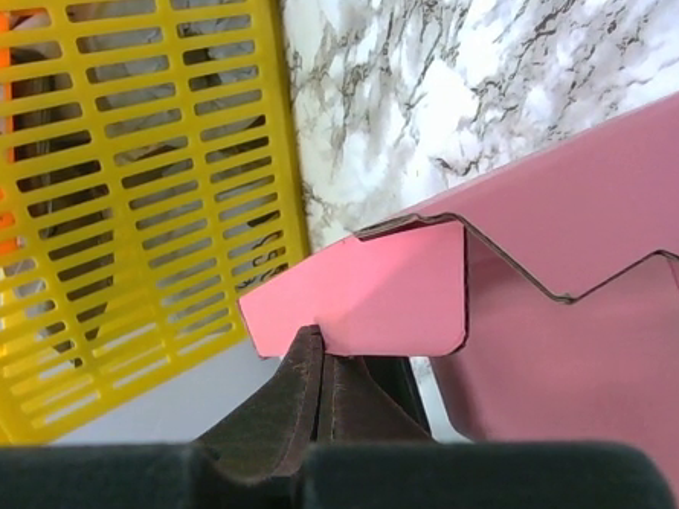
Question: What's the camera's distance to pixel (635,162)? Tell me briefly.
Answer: 9.8 centimetres, roughly.

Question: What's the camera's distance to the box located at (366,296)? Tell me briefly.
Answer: 12.5 centimetres, roughly.

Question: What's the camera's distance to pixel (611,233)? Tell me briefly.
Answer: 9.1 centimetres, roughly.

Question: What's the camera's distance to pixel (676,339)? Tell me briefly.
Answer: 13.7 centimetres, roughly.

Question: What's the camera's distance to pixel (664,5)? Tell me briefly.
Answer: 12.7 centimetres, roughly.

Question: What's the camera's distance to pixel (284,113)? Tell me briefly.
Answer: 37.8 centimetres, roughly.

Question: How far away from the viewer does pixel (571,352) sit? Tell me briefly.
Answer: Estimated at 16.1 centimetres.

